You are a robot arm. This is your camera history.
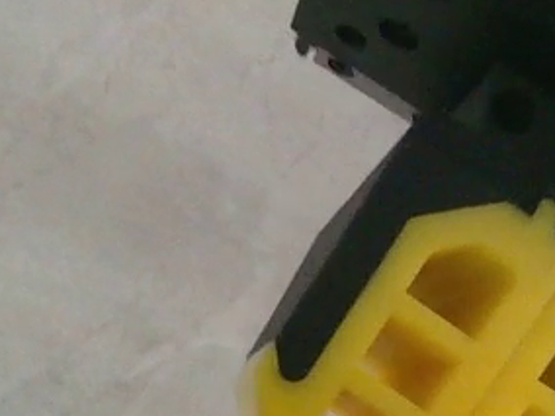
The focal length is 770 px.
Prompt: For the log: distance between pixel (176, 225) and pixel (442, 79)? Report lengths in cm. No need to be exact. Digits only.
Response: 33

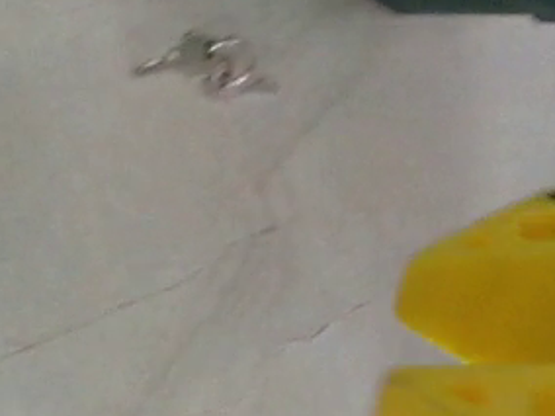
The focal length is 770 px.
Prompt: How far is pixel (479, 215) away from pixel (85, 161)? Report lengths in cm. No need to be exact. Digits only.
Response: 22

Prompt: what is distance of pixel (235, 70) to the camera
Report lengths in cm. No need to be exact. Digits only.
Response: 25

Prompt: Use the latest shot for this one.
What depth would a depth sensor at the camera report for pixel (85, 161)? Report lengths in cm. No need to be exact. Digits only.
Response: 21

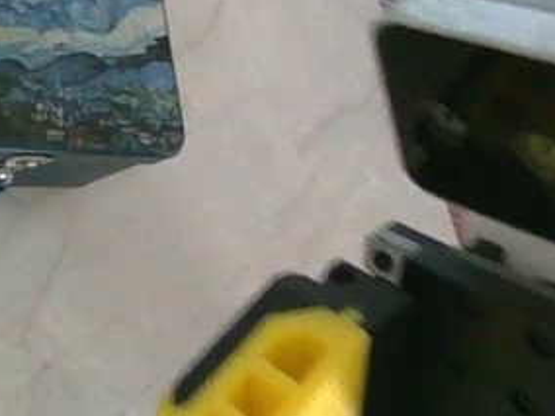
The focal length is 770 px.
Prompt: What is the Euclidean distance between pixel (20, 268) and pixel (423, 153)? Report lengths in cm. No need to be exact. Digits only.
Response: 29

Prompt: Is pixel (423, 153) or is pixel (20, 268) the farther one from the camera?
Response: pixel (20, 268)

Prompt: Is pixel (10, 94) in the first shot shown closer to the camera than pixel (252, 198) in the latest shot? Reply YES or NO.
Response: YES

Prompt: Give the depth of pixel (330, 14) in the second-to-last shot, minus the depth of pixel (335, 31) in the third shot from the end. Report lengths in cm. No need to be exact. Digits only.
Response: 15

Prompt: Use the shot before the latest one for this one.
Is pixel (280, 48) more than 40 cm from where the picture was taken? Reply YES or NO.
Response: NO

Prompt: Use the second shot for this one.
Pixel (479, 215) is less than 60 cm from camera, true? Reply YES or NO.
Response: YES

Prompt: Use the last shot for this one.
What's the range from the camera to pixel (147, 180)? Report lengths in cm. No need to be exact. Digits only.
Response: 46

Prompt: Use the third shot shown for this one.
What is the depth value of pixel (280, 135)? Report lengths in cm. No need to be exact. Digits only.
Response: 57

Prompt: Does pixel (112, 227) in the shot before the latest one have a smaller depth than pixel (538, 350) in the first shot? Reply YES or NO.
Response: NO

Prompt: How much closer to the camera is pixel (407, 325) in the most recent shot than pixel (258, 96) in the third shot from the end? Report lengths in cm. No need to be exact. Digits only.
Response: 36

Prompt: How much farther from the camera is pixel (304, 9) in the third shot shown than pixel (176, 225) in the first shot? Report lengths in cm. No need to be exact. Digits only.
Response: 20

